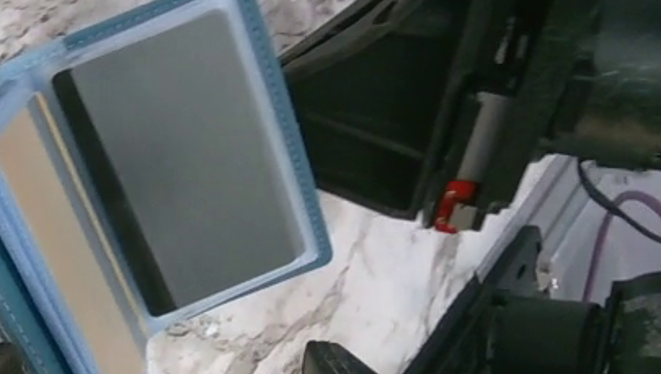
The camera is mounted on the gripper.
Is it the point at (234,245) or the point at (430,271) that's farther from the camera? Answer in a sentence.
For the point at (234,245) versus the point at (430,271), the deeper object is the point at (430,271).

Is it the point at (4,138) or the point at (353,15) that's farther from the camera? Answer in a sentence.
For the point at (4,138) versus the point at (353,15), the deeper object is the point at (353,15).

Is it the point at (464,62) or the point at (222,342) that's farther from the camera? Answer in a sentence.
For the point at (464,62) versus the point at (222,342), the deeper object is the point at (222,342).

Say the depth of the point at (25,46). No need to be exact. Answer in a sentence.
The point at (25,46) is at a depth of 20 cm.

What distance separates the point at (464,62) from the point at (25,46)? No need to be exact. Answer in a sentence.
Going straight from the point at (464,62) to the point at (25,46) covers 12 cm.

